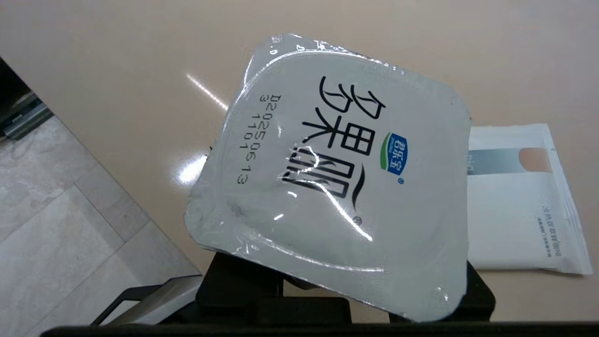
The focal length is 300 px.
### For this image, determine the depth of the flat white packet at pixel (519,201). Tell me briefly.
Looking through the camera, the flat white packet at pixel (519,201) is about 188 millimetres away.

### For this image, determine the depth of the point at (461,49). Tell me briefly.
Looking through the camera, the point at (461,49) is about 244 millimetres away.

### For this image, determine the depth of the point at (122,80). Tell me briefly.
Looking through the camera, the point at (122,80) is about 236 millimetres away.

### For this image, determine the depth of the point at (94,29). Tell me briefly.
Looking through the camera, the point at (94,29) is about 257 millimetres away.

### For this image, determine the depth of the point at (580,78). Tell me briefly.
Looking through the camera, the point at (580,78) is about 232 millimetres away.

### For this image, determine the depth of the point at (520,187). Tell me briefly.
Looking through the camera, the point at (520,187) is about 191 millimetres away.

